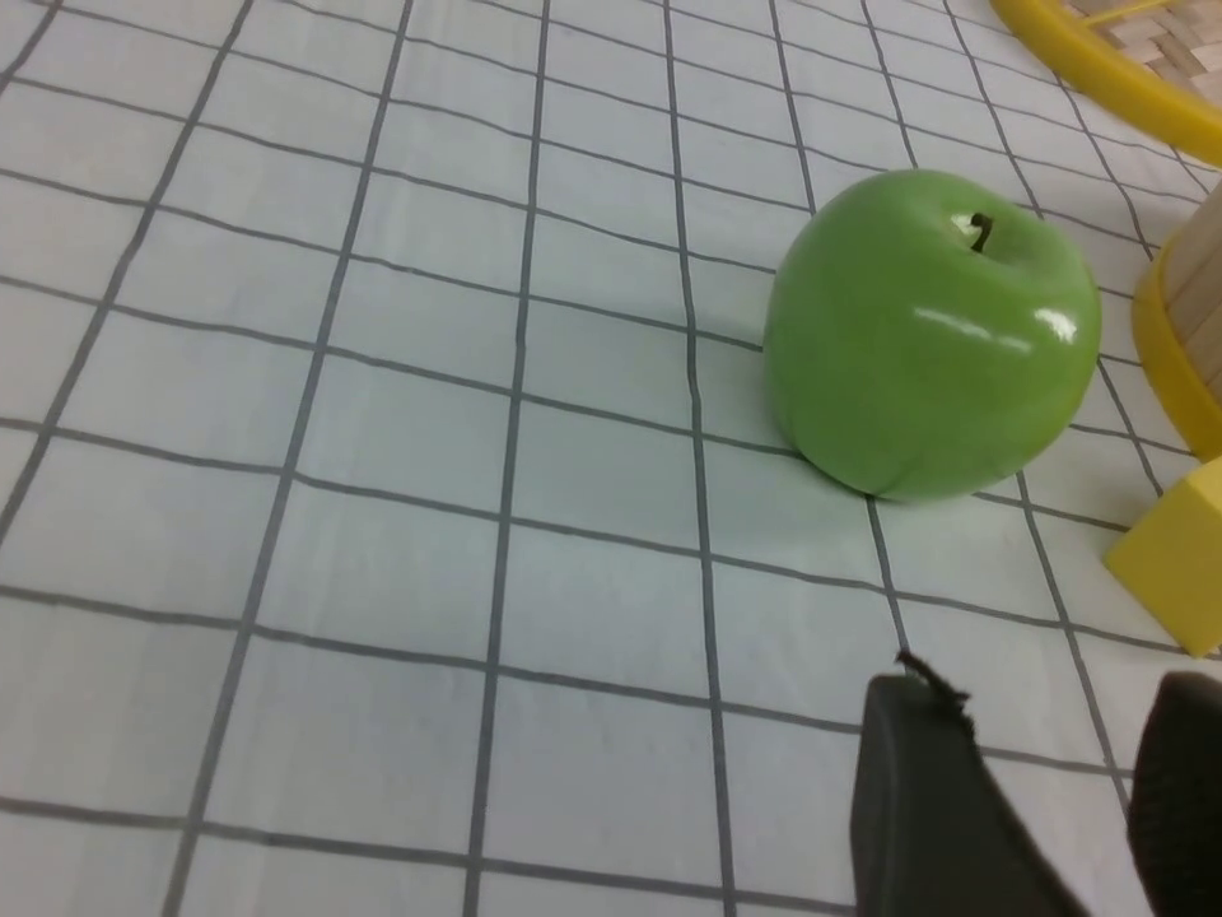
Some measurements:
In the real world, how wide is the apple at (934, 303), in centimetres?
7.6 centimetres
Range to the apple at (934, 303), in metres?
0.253 metres
